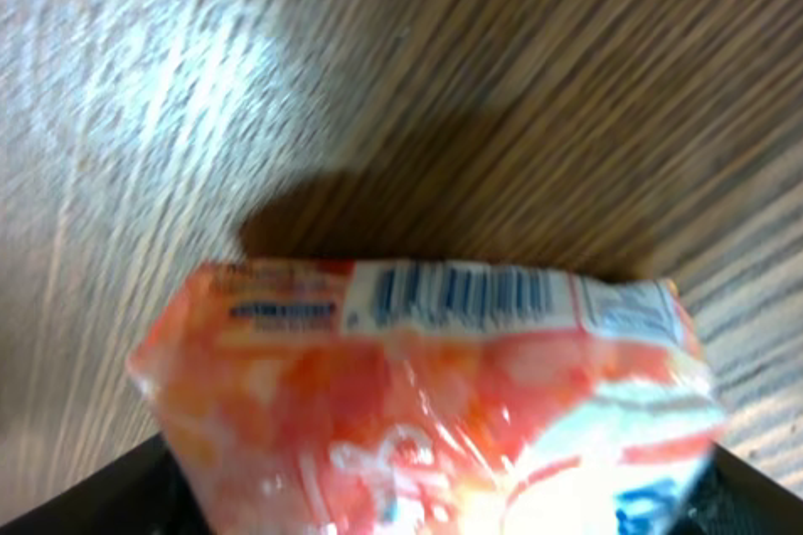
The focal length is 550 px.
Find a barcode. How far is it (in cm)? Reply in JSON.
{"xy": [435, 293], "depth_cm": 7.5}
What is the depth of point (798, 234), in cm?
7.6
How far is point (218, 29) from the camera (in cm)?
6.8
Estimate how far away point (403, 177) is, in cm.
7.8
